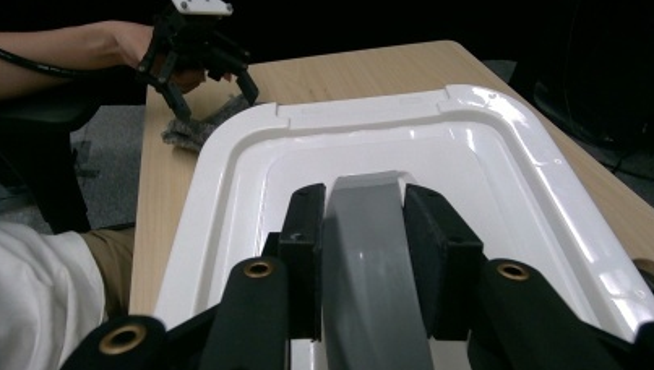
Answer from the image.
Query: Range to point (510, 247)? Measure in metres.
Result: 0.131
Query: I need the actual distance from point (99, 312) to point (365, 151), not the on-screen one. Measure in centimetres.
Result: 41.1
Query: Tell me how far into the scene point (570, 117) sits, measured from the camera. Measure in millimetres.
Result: 1584
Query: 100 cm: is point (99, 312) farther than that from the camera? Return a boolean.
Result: False
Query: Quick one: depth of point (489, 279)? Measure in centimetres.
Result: 6.6
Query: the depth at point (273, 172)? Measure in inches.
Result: 6.6
